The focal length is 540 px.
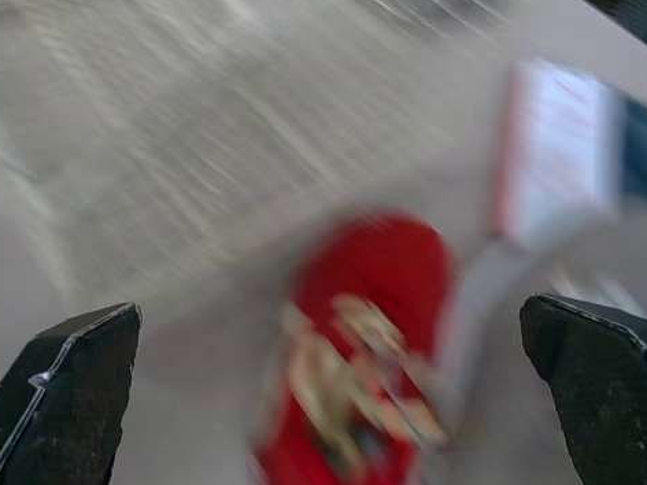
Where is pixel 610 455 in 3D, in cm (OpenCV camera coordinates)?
(4.1, 3.1, 7.9)

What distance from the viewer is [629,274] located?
0.251 metres

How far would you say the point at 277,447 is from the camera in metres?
0.185

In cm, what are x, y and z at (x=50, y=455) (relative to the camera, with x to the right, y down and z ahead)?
(-3.4, 2.6, 6.2)

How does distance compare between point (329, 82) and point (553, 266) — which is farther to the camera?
point (329, 82)

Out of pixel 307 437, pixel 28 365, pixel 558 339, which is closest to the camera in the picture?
pixel 28 365

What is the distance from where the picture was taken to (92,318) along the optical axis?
3.31 inches

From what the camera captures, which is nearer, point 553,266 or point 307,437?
point 307,437

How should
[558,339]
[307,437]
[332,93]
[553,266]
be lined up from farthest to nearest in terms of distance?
[332,93]
[553,266]
[307,437]
[558,339]

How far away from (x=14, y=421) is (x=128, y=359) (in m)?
0.035

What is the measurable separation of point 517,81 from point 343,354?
11.65 inches

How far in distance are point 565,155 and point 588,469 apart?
30.4 centimetres

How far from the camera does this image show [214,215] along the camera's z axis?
0.887 ft

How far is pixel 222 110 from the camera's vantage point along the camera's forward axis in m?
0.313

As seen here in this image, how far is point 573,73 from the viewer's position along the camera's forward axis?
0.399 m

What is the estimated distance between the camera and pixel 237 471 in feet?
0.696

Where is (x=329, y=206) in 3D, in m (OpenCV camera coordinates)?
(0.002, -0.019, 0.296)

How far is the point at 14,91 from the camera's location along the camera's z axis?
0.929ft

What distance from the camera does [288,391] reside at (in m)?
0.193

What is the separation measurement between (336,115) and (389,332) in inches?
6.71

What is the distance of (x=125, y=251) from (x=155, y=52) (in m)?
0.144

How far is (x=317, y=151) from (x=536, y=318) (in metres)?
0.228

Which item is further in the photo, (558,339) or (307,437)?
(307,437)
